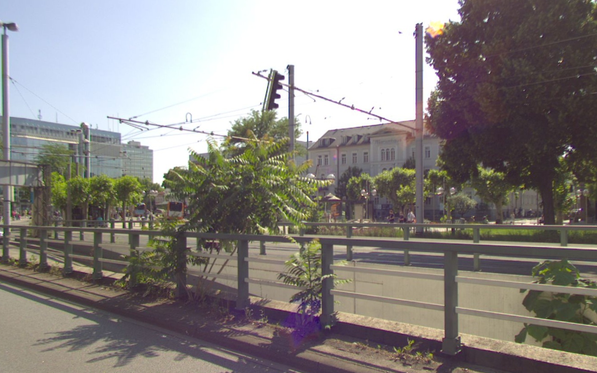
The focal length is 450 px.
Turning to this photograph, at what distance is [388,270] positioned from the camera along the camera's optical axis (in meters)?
9.51

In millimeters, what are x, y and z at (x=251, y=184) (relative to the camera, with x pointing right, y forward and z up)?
(-719, 7016, 24)

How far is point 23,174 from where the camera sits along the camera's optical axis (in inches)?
912

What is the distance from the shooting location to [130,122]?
20106mm

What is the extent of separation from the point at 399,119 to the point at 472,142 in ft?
15.6

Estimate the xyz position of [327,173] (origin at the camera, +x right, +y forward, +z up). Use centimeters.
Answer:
(43, 685, 19)

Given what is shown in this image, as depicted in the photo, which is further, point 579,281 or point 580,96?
point 580,96

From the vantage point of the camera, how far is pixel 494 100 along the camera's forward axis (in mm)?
19438

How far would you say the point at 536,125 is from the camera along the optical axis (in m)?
19.5

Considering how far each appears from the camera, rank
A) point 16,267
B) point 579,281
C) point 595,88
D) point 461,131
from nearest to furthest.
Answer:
point 579,281
point 16,267
point 595,88
point 461,131

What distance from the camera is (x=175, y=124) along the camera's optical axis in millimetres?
21696

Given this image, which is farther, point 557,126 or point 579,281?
point 557,126

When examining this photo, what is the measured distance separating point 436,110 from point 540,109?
4801 millimetres

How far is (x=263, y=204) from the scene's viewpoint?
22.7 feet

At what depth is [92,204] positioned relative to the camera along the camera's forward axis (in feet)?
153

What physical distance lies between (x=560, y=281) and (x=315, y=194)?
429 cm

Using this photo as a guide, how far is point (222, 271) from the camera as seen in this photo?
13.3 meters

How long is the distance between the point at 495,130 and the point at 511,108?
2423 millimetres

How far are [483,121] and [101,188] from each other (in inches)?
1384

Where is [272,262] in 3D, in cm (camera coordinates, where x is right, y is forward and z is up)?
(-68, 1190, -194)

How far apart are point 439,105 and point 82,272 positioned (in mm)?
19119

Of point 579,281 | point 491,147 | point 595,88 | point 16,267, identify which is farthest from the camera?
point 491,147

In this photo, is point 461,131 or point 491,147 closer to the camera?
point 491,147
